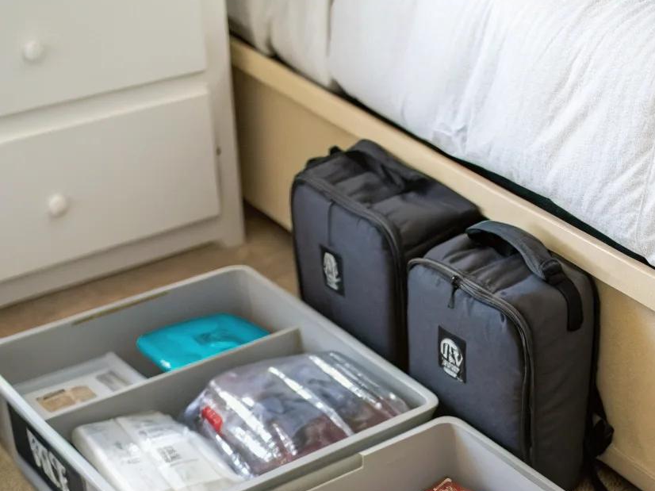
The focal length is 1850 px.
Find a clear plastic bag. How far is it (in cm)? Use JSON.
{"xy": [288, 410], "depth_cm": 218.6}
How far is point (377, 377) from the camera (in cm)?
226.4
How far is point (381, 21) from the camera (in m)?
2.354
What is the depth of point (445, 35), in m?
2.245
